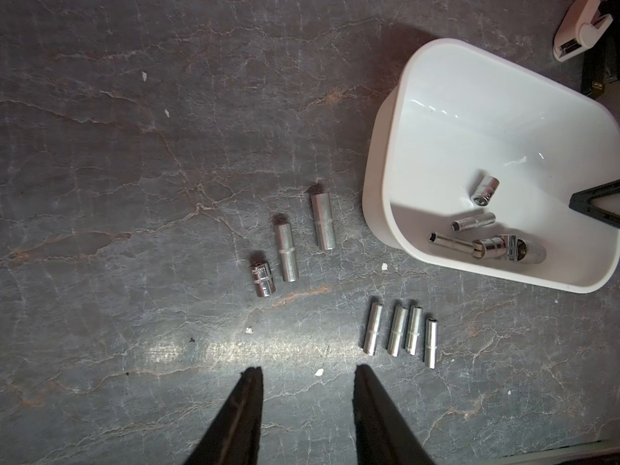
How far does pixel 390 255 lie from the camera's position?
0.879 feet

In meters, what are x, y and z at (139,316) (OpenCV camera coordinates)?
(-0.136, 0.063, 0.206)

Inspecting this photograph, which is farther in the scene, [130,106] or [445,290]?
[445,290]

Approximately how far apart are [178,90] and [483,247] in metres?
0.320

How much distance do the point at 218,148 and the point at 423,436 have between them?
0.351 metres

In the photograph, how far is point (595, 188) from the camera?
248mm

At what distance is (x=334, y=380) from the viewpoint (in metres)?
0.258

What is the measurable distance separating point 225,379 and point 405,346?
18.1 cm

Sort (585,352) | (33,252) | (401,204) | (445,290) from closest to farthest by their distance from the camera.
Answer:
(33,252), (401,204), (445,290), (585,352)

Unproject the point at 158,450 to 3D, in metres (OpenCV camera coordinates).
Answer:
(-0.126, 0.169, 0.215)

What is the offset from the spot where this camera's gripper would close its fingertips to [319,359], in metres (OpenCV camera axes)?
(0.009, 0.064, 0.156)

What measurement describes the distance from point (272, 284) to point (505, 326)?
293 millimetres

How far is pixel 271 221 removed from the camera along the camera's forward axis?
0.762ft

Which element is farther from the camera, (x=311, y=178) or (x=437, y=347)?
(x=437, y=347)

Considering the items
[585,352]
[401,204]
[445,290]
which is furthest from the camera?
[585,352]

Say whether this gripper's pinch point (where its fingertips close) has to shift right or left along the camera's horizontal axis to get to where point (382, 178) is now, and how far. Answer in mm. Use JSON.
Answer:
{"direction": "right", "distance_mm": 53}

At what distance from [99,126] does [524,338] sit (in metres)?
0.489

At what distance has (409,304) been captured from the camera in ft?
0.911

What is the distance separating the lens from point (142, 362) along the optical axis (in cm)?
20.8

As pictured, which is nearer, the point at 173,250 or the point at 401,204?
the point at 173,250

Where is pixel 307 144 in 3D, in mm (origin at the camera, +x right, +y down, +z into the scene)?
(-2, -75, 238)

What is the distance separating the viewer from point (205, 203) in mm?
216

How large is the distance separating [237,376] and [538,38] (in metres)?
0.480

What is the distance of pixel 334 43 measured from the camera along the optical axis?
0.241 metres

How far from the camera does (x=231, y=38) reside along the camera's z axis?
21.6cm

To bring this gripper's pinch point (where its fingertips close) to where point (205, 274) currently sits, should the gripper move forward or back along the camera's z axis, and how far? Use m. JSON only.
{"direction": "forward", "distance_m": 0.123}

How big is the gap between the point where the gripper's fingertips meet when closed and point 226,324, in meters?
0.150
